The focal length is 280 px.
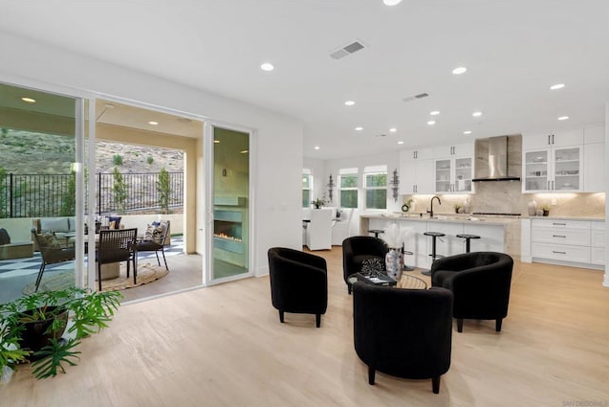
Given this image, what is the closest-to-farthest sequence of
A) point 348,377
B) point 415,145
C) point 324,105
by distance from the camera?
point 348,377
point 324,105
point 415,145

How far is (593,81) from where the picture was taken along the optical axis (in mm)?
3512

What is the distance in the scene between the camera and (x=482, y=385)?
1971mm

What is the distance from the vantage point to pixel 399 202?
8.27 m

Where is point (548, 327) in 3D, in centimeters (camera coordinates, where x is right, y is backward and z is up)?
(249, -288, -126)

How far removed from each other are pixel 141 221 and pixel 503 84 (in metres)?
8.95

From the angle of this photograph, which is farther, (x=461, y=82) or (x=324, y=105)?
(x=324, y=105)

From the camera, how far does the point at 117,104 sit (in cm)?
417

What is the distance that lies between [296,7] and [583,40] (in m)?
2.67

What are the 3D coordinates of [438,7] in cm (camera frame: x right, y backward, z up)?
(103, -217, 151)

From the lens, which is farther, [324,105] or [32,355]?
[324,105]

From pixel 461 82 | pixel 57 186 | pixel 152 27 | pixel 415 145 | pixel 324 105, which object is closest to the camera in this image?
pixel 152 27

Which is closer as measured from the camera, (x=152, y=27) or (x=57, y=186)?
(x=152, y=27)

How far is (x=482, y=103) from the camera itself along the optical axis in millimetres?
4336

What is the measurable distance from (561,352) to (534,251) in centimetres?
433

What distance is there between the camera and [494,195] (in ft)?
22.2

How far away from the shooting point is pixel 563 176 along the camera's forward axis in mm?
5806

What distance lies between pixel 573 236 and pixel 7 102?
8584mm

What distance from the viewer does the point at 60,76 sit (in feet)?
9.46

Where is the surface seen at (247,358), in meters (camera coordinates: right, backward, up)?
(-0.47, -2.31, -1.27)

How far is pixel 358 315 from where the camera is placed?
202 centimetres

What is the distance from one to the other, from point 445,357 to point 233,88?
378cm

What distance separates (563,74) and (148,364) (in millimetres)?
5203
